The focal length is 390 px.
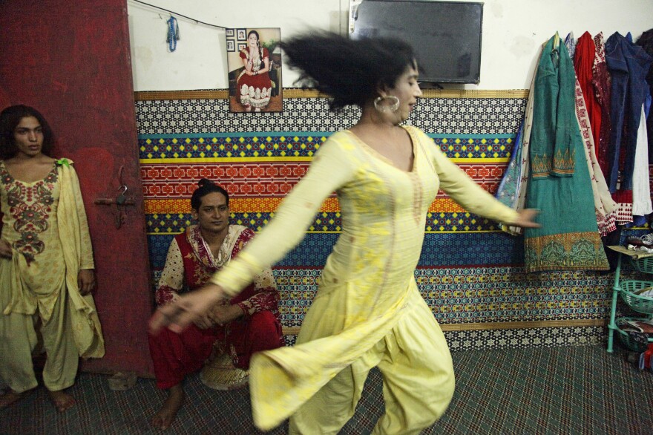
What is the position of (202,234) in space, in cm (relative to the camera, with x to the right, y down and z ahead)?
(-69, 9, 217)

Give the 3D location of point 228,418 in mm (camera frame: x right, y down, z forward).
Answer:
(-516, 1060, 2061)

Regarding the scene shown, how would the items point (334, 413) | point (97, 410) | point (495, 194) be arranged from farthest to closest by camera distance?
point (495, 194)
point (97, 410)
point (334, 413)

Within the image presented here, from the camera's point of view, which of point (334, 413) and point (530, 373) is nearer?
point (334, 413)

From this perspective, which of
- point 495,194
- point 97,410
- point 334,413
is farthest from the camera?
point 495,194

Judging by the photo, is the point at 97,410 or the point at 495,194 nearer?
the point at 97,410

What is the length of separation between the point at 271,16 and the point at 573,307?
9.25 ft

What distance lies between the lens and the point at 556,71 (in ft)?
7.75

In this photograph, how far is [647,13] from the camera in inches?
97.4

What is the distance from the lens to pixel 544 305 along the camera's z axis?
277 cm

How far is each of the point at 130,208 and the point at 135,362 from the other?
38.8 inches

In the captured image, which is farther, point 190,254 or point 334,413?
point 190,254

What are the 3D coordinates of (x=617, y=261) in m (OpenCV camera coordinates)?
(1.97, 0.30, 2.64)

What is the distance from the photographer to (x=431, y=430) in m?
1.97

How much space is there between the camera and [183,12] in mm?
2316

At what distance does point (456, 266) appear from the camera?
267cm

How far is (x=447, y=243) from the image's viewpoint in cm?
264

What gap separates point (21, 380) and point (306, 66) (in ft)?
7.73

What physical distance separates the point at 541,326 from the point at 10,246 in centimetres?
337

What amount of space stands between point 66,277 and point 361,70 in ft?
6.57

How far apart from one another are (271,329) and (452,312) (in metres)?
1.35

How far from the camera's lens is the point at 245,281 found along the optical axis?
1.01 metres

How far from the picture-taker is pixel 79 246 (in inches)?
87.7
